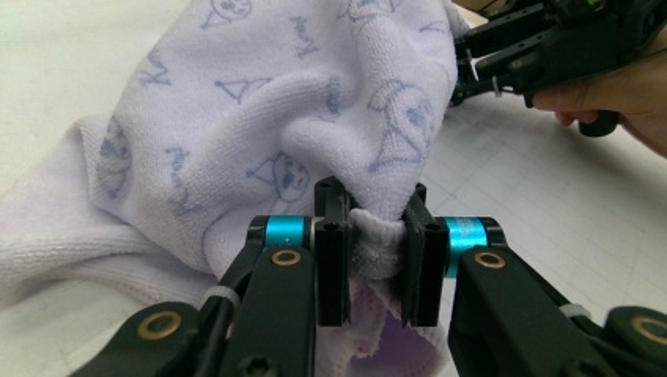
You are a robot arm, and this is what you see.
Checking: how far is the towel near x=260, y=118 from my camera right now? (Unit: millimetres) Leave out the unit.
101
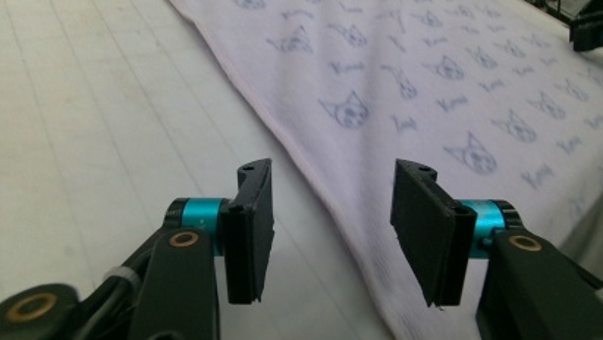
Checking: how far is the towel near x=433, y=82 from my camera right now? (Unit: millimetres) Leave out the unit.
216
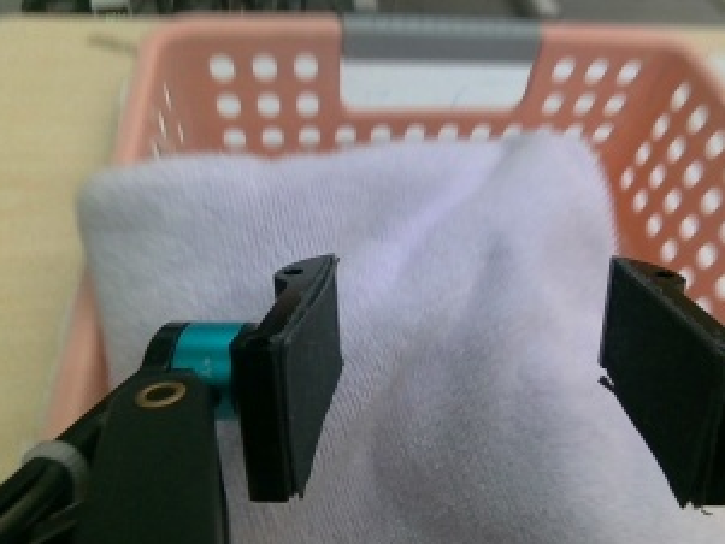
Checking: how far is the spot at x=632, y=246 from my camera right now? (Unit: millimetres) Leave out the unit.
240
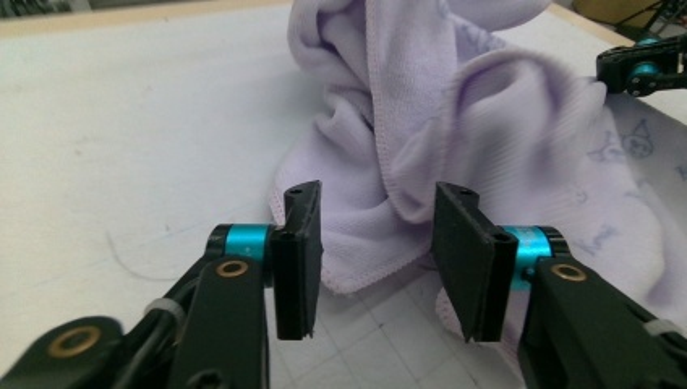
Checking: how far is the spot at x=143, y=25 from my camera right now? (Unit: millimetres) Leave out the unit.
273
